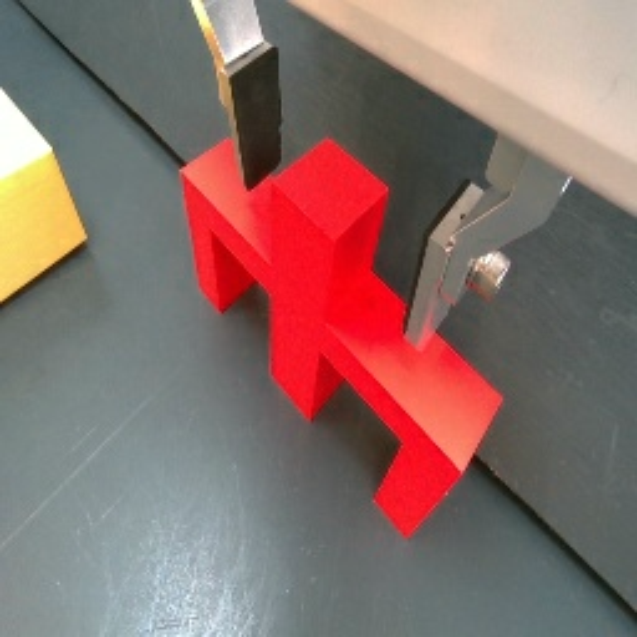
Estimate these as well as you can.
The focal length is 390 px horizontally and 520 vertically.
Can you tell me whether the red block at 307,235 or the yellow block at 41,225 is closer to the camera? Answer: the red block
